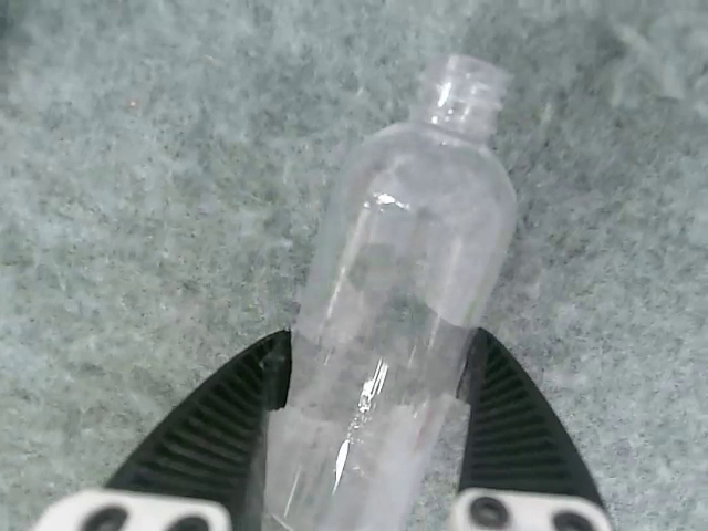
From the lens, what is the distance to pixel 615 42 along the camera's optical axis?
140 millimetres

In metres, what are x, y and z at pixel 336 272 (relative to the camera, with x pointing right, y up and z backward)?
(-0.008, -0.002, -0.141)

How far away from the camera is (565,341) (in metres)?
0.17

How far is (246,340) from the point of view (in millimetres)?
163

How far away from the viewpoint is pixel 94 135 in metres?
0.14

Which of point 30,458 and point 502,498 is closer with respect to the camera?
point 502,498

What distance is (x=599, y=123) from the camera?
14.7 cm

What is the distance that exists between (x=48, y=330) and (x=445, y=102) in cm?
14.1

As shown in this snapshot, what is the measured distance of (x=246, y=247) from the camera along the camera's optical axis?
6.05 inches

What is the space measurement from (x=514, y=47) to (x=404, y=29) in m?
0.03

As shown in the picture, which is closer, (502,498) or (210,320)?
(502,498)

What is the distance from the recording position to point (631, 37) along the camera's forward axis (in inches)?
5.51

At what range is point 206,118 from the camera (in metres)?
0.14

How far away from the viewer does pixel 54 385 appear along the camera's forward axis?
165mm

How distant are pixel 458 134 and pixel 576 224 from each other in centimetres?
5.2

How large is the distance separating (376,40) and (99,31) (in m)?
0.07

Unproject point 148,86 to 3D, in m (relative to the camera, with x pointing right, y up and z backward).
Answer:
(-0.060, 0.050, -0.139)

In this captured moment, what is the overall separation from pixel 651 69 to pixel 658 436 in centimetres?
12.9

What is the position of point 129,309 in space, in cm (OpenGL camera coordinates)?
(-7.4, -1.4, -15.8)

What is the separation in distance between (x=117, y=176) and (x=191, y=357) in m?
0.06

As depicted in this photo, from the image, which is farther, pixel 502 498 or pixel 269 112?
pixel 269 112
